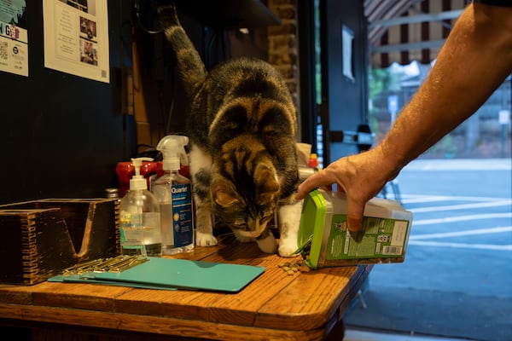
Question: Compute the depth of the spray bottle at pixel <174, 197> in camera coordinates. Measure in centimetres. Return JSON.
Answer: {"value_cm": 121}

Question: Quick one: depth of the spot at pixel <14, 281>? Measure in centimetres. Return JSON.
Answer: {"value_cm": 100}

Question: Let me know the depth of the spot at pixel <45, 15>. Measure in centimetres. Return JSON.
Answer: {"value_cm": 119}

Question: Need the farther of the spot at pixel <258, 163> and the spot at pixel <39, 230> from the camera. Return JSON.
Answer: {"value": "spot at pixel <258, 163>"}

Question: Estimate how far the spot at pixel <45, 15> lies from the spray bottle at pixel <174, 197> in the physical scene. Measure in centimetres. Return JSON.
Answer: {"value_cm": 40}

